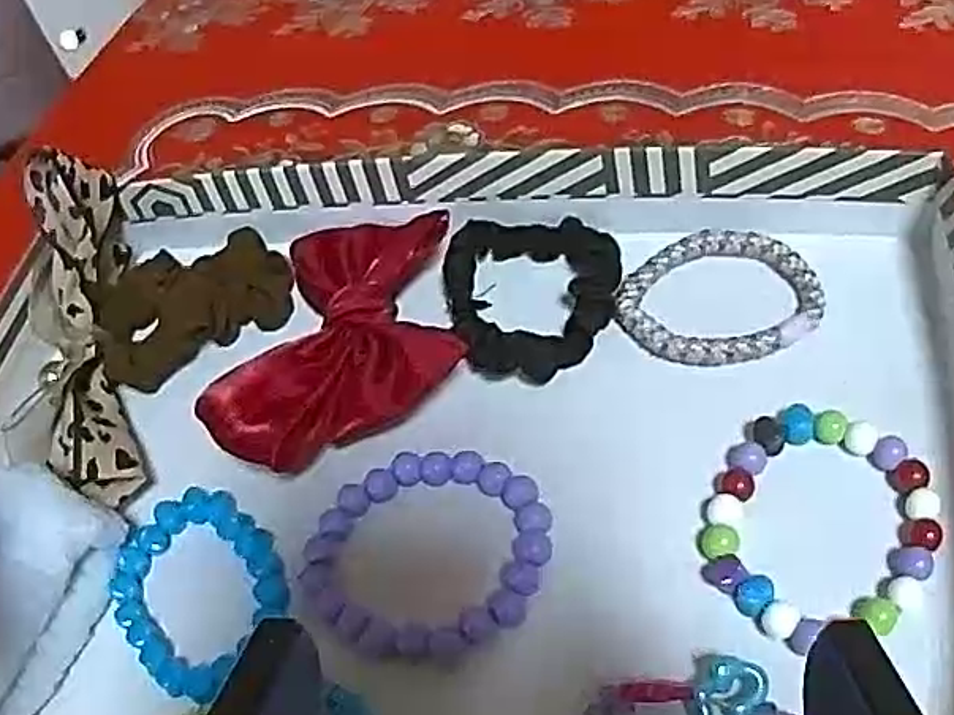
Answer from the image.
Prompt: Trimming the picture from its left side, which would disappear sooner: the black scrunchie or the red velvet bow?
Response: the red velvet bow

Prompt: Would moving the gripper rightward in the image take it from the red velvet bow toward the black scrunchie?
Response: yes

